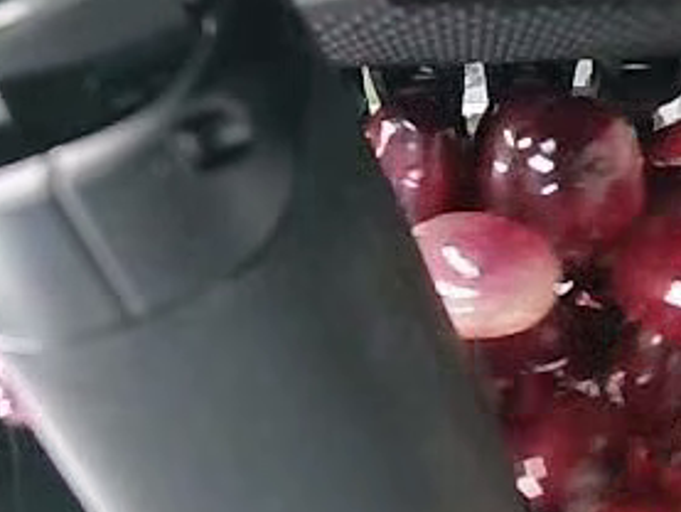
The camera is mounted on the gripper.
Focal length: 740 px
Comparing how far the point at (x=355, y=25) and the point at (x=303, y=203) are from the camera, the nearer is the point at (x=303, y=203).
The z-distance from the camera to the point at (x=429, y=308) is 6.2 cm.
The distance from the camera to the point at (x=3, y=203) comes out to 5.1 cm.
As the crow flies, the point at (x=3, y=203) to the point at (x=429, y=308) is 3.2 cm.
